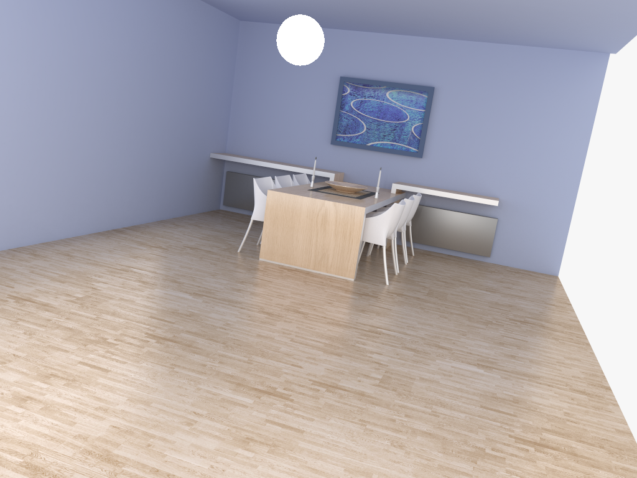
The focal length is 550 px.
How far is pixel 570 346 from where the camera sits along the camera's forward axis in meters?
4.30

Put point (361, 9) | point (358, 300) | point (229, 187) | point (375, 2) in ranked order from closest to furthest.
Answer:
point (358, 300) < point (375, 2) < point (361, 9) < point (229, 187)

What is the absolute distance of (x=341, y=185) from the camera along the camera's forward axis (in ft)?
21.2

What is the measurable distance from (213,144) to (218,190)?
0.73 m

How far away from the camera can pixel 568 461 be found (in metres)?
2.62

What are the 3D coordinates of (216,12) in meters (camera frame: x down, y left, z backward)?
(-2.92, 1.31, -7.13)

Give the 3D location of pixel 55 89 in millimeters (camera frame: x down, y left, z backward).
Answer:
(-1320, 2324, -4866)

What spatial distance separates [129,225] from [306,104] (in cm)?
295

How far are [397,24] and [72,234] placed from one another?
14.1 ft

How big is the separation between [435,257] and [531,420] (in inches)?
161

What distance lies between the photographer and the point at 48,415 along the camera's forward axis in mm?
2391

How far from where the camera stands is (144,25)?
582cm

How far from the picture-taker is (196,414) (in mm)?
2570

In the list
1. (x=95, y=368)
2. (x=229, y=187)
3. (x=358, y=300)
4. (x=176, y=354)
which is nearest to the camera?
(x=95, y=368)

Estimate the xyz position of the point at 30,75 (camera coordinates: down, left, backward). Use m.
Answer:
(-1.36, 2.40, -4.59)

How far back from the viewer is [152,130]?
6310 millimetres

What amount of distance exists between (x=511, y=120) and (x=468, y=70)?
822mm

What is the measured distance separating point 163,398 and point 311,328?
1.41m

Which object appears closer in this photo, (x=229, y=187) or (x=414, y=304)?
(x=414, y=304)

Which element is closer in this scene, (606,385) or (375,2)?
(606,385)

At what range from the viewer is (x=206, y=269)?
16.4ft

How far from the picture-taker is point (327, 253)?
5.35 meters

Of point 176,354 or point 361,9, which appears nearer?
point 176,354
